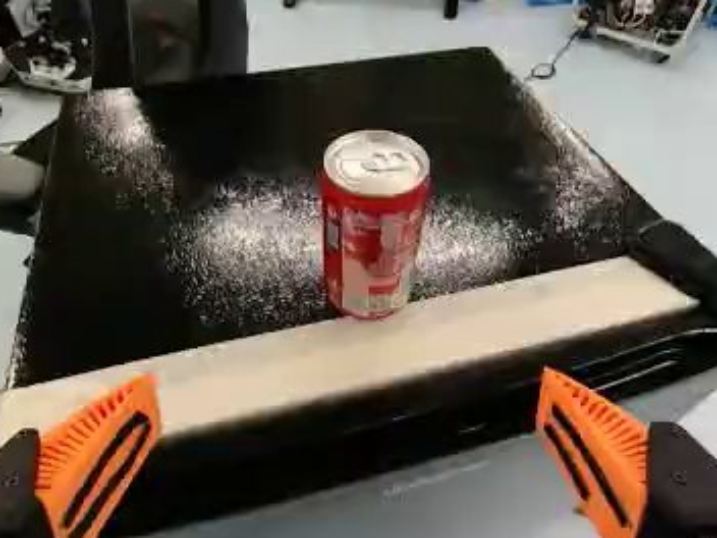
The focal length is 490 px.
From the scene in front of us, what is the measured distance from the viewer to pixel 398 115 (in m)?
0.478

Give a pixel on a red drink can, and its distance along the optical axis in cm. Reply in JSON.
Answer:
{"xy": [371, 249], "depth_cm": 26.5}

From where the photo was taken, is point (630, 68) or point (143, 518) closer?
point (143, 518)

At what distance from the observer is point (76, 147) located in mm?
432

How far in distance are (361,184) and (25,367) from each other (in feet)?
0.741

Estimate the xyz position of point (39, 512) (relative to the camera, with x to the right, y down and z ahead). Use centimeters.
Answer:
(-7.5, 5.8, 11.2)

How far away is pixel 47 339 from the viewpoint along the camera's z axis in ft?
0.973

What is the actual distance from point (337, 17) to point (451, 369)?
283.2 cm

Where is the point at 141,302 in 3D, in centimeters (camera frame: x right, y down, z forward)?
(-14.3, 2.3, 32.1)

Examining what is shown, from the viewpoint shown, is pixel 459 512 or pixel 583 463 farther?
pixel 459 512

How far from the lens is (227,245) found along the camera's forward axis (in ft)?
1.180

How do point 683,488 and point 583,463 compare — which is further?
point 583,463

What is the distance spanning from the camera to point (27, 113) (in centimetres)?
191.1

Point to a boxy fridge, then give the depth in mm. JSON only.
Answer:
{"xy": [227, 157], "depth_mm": 431}

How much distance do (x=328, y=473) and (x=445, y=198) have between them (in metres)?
0.231

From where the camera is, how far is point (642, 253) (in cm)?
34.9

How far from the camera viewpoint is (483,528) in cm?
49.9

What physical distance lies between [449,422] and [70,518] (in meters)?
0.211

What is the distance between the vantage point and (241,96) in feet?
1.636
